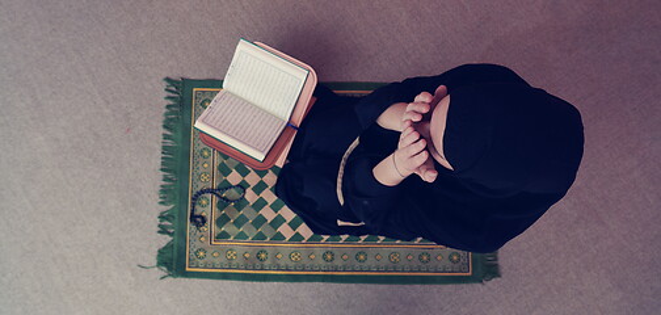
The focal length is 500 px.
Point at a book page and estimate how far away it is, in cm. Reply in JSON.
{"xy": [243, 121], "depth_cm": 141.6}
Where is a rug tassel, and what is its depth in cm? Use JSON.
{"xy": [169, 175], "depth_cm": 169.3}
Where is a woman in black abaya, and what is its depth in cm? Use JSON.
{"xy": [436, 159], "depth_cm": 107.9}
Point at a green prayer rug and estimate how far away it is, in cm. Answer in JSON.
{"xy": [270, 221], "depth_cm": 167.5}
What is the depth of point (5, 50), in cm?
172.6
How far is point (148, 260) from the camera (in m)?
1.68
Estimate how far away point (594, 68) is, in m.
1.77
